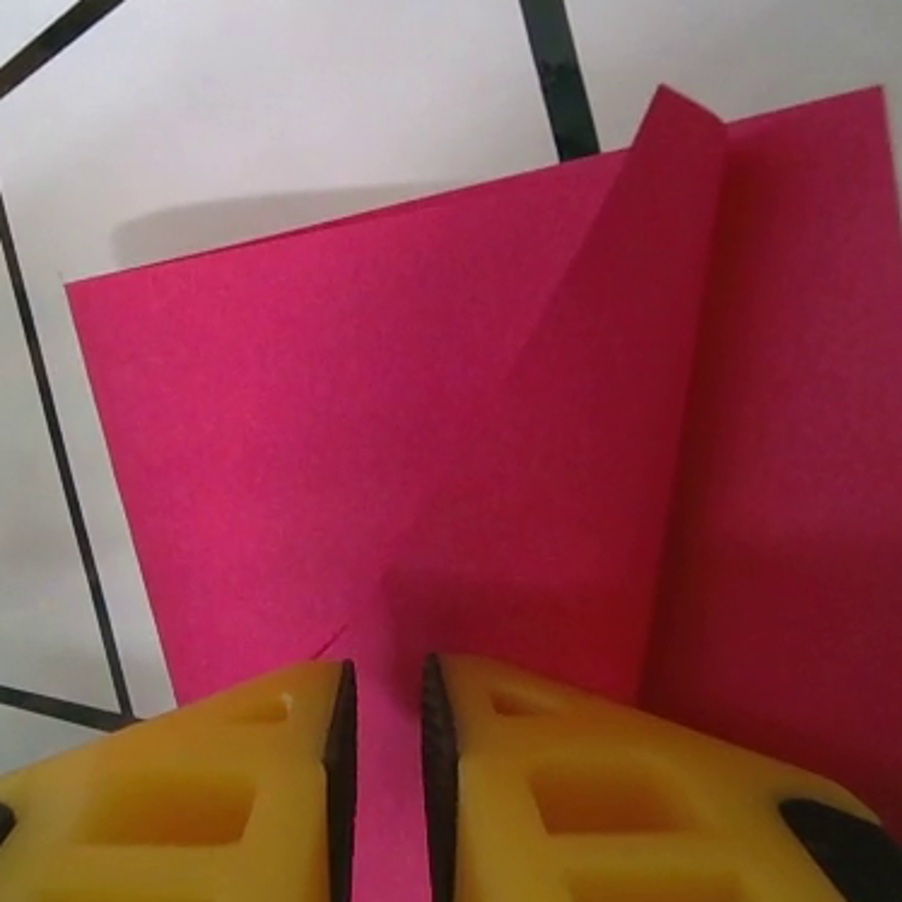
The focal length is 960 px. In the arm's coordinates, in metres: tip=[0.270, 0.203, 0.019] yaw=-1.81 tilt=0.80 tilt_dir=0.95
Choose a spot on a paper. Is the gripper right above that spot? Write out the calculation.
Paper: pixel (401, 440)
Spot straight below the gripper: (410, 695)
Offset right in the picture ≈ -0.003 m
Offset up in the picture ≈ 0.026 m
Picture right, in the arm's axes = (cos(yaw), sin(yaw)) = (cos(-1.81), sin(-1.81)) = (-0.237, -0.972)
Picture up, in the arm's axes = (-sin(yaw), cos(yaw)) = (0.972, -0.237)
Move = offset right × picture right + offset up × picture up = -0.003 × (-0.237, -0.972) + 0.026 × (0.972, -0.237) = (0.026, -0.003) m
New position = tip + move = (0.270, 0.203) + (0.026, -0.003) = (0.296, 0.200) m
Length of the move = √(0.026² + (-0.003)²) = 0.026 m
Lined up (within 0.02 m)? 0.026 ≥ 0.02, so no
